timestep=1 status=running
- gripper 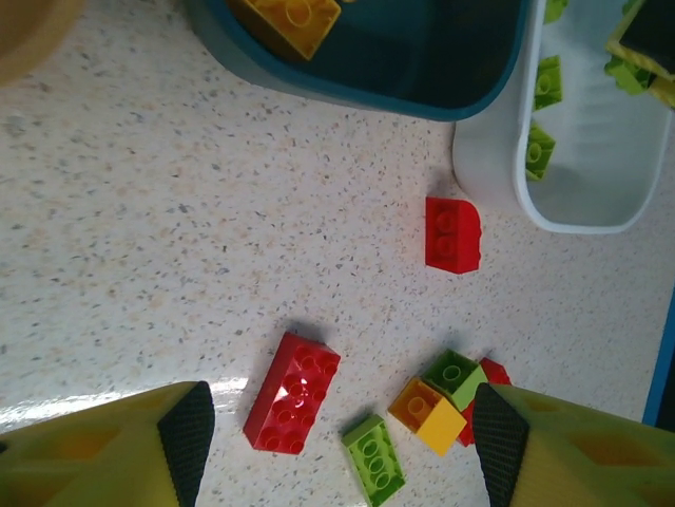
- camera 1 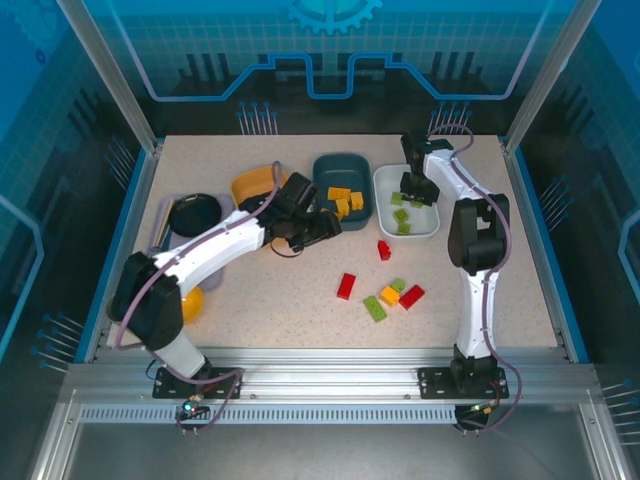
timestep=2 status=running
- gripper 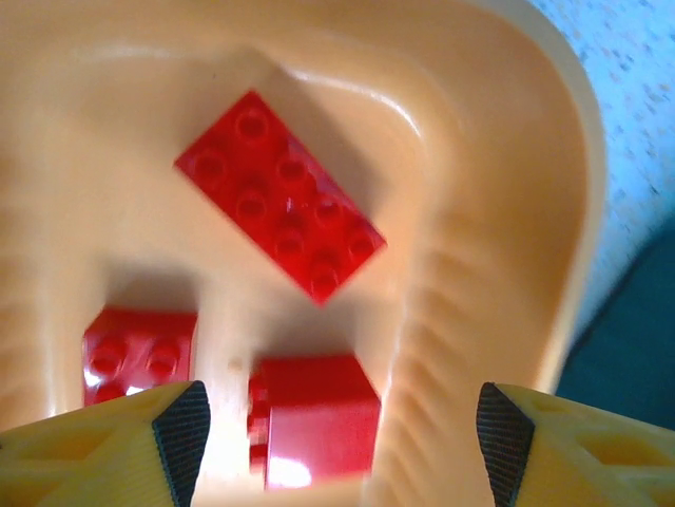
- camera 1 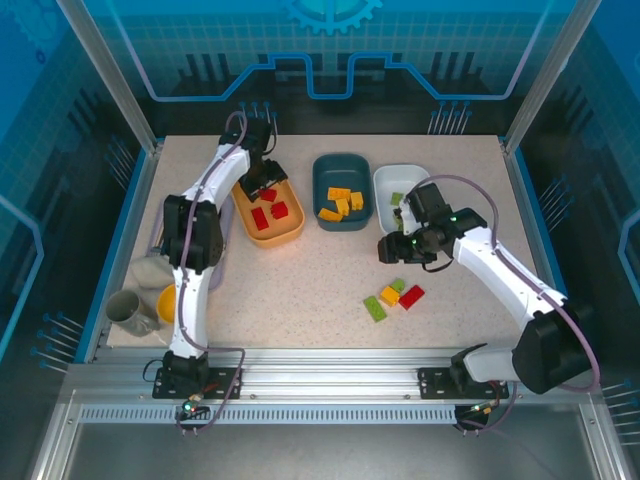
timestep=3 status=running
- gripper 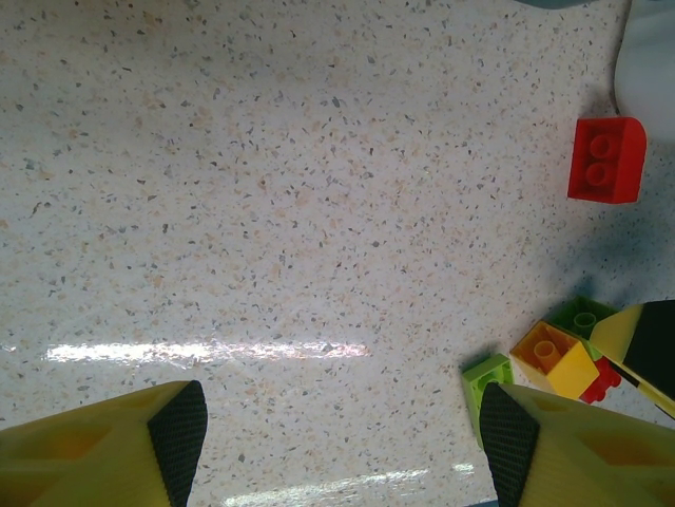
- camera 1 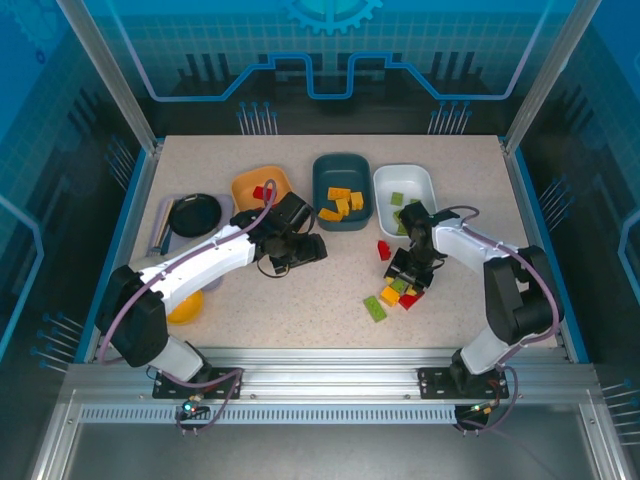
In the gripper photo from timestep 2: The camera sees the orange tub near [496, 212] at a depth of 5 inches.
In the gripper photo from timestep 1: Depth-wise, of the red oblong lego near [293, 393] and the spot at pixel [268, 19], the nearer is the spot at pixel [268, 19].
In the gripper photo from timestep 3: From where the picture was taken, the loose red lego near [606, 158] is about 9 inches away.
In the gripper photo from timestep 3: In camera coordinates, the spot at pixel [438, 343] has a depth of 10 inches.
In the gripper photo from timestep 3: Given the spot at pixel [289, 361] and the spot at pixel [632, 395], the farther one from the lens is the spot at pixel [632, 395].
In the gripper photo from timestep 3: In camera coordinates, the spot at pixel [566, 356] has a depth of 10 inches.
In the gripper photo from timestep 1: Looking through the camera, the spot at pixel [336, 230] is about 10 inches away.
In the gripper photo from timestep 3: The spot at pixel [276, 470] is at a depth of 9 inches.
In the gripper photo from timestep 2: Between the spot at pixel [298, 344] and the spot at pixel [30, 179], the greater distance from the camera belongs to the spot at pixel [298, 344].
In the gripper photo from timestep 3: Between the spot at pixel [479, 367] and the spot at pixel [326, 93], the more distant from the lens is the spot at pixel [479, 367].
